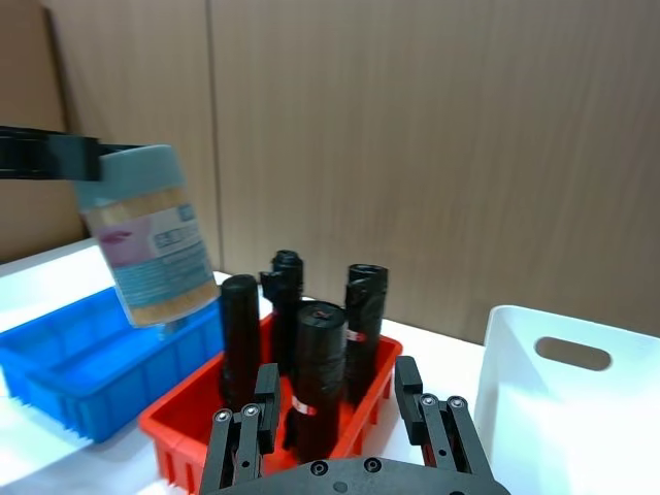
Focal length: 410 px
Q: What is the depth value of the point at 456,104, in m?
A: 0.53 m
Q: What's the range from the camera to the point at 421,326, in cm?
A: 64 cm
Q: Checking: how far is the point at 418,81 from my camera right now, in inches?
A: 21 in
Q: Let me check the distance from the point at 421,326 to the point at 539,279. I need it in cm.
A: 19 cm
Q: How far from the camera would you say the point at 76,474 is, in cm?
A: 37 cm
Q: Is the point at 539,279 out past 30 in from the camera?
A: No
